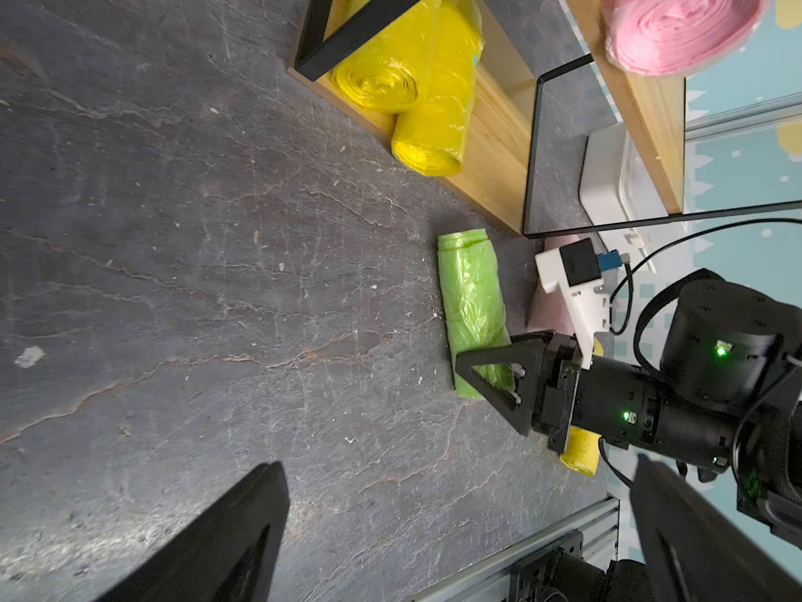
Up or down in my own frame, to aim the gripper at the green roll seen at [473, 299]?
down

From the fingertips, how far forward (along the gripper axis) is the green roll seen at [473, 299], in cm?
21.0 centimetres

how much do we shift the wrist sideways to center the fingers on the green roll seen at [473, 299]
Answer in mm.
17 millimetres right

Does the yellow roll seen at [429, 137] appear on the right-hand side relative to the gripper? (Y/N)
N

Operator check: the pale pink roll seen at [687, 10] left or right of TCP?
right

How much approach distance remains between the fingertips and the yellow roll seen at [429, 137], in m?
0.215 metres

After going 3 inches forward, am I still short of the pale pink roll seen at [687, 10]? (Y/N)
Y

